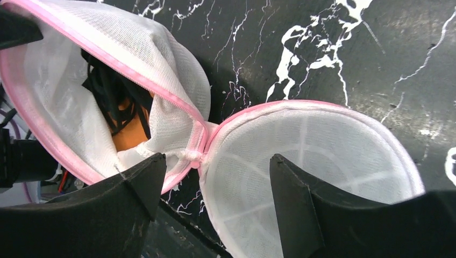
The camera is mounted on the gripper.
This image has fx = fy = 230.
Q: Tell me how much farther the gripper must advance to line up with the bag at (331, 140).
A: Around 1.7 centimeters forward.
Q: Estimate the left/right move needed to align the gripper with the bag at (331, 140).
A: Estimate: 8.1 centimeters right.
